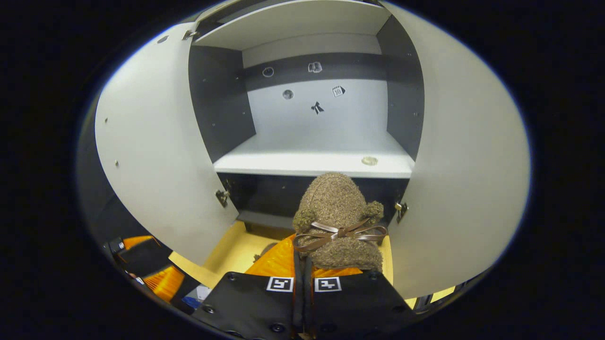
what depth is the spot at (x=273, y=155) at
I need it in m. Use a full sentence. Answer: The depth of the spot at (x=273, y=155) is 0.357 metres.
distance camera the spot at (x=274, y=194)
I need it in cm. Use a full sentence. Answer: The distance between the lens and the spot at (x=274, y=194) is 50.9 centimetres.
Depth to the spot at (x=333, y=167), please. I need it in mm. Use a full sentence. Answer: Relative to the camera, the spot at (x=333, y=167) sits at a depth of 271 millimetres.
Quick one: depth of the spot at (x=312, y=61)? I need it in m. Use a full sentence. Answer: The spot at (x=312, y=61) has a depth from the camera of 0.361 metres.
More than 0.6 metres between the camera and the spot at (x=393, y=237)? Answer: no
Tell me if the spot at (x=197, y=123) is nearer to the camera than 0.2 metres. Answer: no
